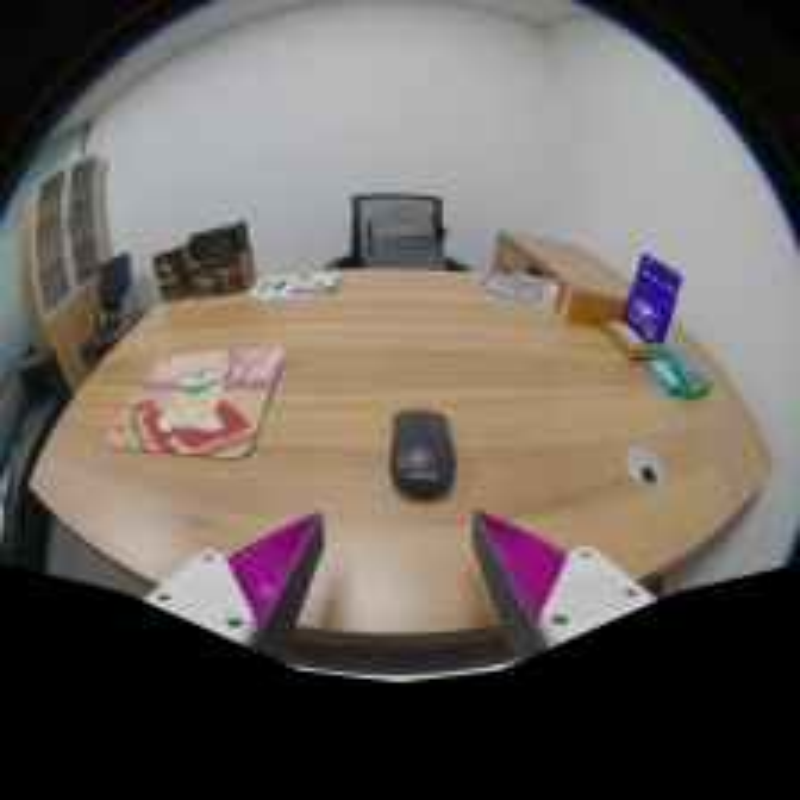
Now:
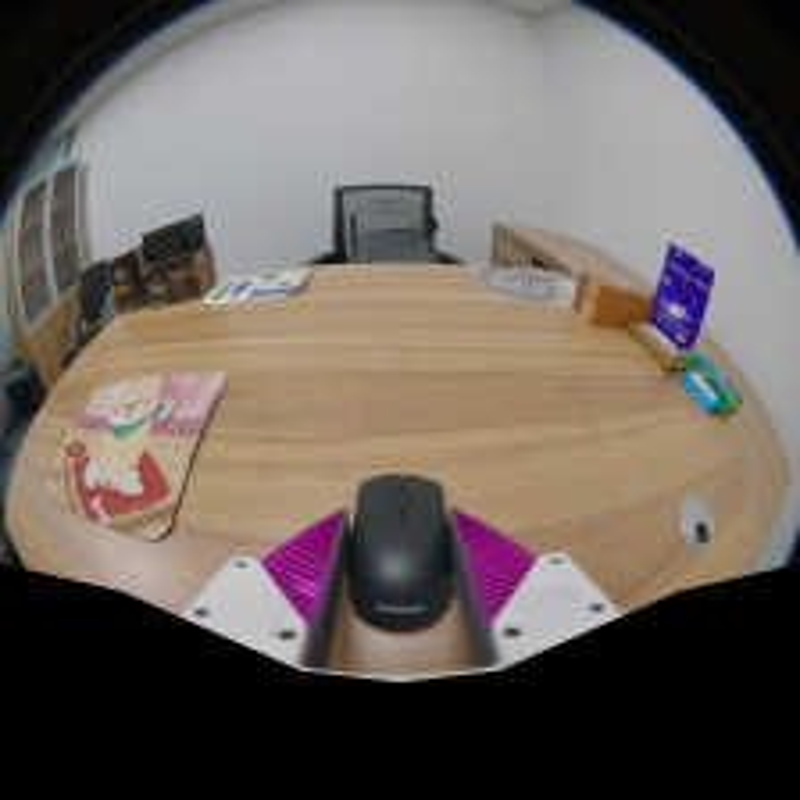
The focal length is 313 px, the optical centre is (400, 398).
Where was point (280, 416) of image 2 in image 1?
[331, 376]
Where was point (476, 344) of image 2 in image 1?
[471, 334]
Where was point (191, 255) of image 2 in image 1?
[237, 255]
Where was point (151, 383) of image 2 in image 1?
[217, 356]
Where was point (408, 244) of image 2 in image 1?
[419, 250]
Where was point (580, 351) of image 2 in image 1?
[553, 341]
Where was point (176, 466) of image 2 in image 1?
[253, 408]
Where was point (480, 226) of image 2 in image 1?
[485, 233]
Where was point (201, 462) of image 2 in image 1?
[273, 405]
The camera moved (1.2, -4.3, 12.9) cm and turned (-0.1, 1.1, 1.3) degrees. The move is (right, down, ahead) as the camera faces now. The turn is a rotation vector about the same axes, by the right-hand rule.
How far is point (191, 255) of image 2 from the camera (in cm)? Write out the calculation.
In image 1: (237, 255)
Lens distortion: too large to triangulate
Estimated depth ≈ 44.0 cm
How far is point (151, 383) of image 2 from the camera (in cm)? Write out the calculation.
In image 1: (217, 356)
Lens distortion: too large to triangulate
Estimated depth ≈ 29.6 cm
